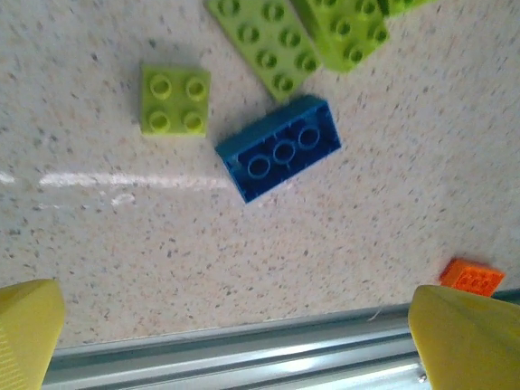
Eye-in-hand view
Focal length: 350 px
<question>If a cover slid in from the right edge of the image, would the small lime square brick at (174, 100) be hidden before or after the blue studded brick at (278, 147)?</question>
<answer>after</answer>
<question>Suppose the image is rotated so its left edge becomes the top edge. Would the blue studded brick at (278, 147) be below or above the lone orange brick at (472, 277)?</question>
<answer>above</answer>
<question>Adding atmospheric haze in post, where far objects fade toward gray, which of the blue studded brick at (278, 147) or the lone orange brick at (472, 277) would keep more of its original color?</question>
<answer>the blue studded brick</answer>
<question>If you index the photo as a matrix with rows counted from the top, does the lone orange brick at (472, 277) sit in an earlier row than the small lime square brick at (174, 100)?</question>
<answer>no</answer>
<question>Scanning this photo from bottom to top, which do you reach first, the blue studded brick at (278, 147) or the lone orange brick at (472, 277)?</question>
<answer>the lone orange brick</answer>
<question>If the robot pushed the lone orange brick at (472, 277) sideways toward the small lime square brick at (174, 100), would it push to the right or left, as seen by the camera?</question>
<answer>left</answer>
